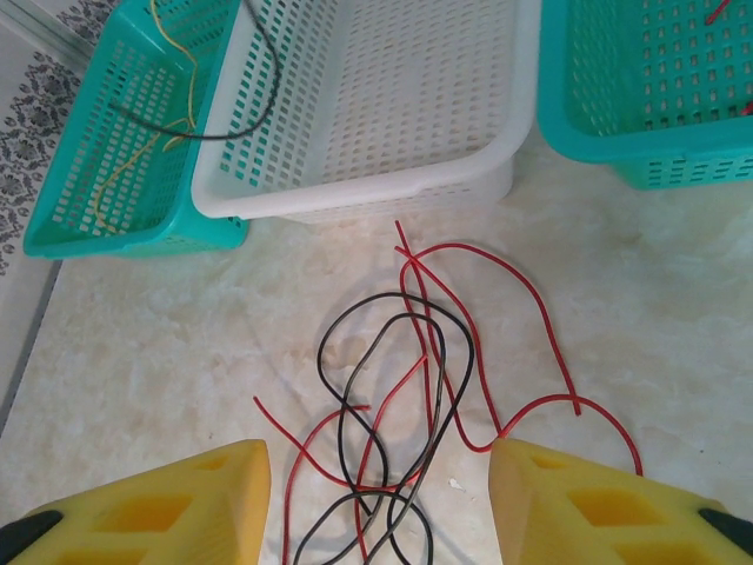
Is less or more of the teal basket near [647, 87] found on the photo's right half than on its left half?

more

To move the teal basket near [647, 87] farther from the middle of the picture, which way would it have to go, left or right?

right

